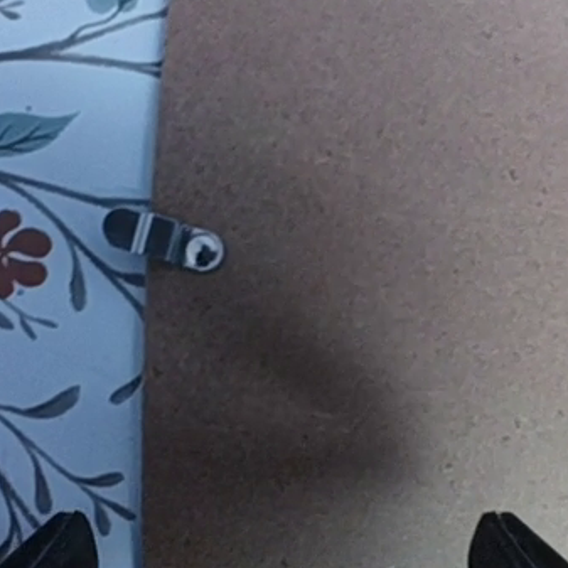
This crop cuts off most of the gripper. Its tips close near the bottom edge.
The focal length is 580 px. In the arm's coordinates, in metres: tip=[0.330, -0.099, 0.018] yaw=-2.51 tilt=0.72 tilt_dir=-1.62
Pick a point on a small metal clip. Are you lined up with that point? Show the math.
Small metal clip: pixel (164, 238)
Where the gripper would land, going straight down: (243, 518)
Error right in the picture ≈ -0.017 m
Error up in the picture ≈ 0.057 m
Picture right, in the arm's axes = (cos(yaw), sin(yaw)) = (cos(-2.51), sin(-2.51)) = (-0.807, -0.590)
Picture up, in the arm's axes = (-sin(yaw), cos(yaw)) = (0.590, -0.807)
Move = error right * picture right + error up * picture up = -0.017 * (-0.807, -0.590) + 0.057 * (0.590, -0.807) = (0.047, -0.036) m
Target = tip + move = (0.330, -0.099) + (0.047, -0.036) = (0.377, -0.135) m
Distance to move = sqrt(0.047^2 + (-0.036)^2) = 0.059 m
Lined up (within 0.02 m)? 0.059 >= 0.02, so no
